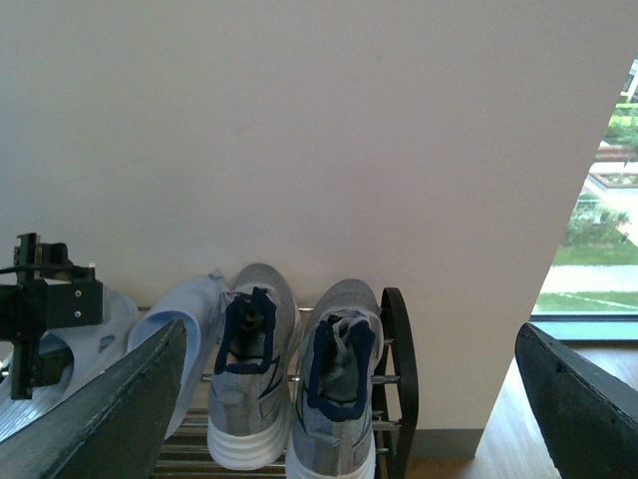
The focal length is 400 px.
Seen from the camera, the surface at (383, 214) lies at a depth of 21.4 inches.
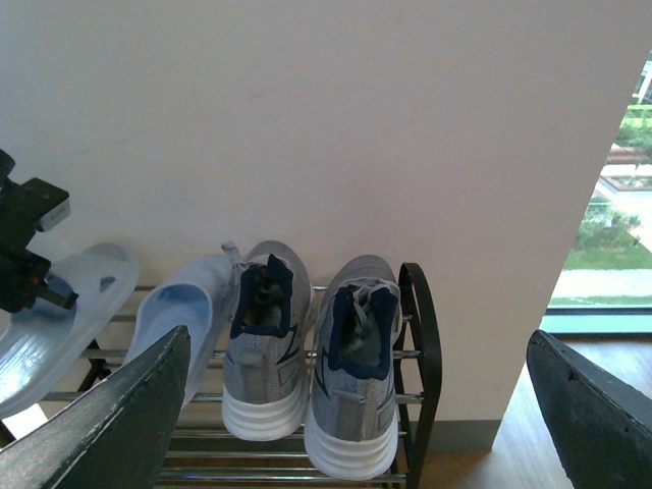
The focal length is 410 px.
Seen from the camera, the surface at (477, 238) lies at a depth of 22.1 inches.
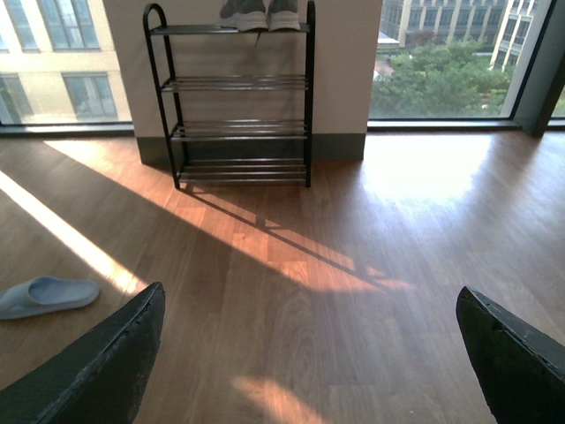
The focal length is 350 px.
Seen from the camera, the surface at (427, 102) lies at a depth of 65.3 inches.
